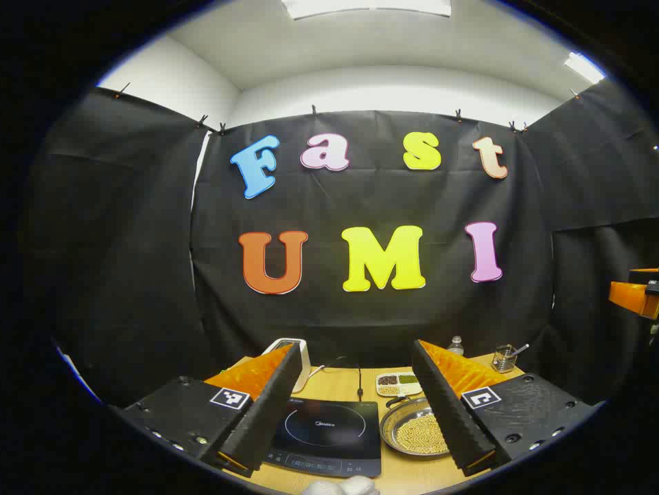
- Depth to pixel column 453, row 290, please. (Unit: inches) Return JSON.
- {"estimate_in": 31}
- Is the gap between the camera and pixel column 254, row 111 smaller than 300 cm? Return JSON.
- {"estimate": true}
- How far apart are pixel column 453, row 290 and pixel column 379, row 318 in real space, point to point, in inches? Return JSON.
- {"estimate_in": 13}
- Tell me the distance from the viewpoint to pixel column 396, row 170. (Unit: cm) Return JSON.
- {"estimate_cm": 88}
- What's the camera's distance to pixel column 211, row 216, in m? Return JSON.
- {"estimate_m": 0.95}
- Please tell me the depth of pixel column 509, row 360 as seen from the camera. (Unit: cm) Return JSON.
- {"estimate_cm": 50}
